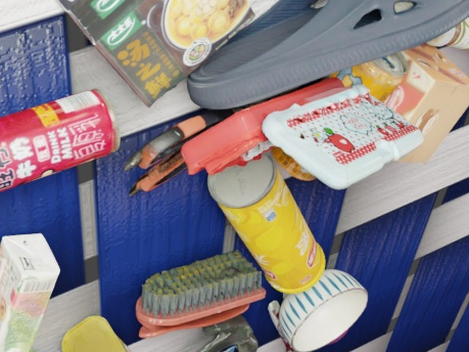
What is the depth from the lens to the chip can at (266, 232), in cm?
98.4
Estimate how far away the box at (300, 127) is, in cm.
76.4
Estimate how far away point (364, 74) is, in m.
0.86
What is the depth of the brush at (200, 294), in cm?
102.3
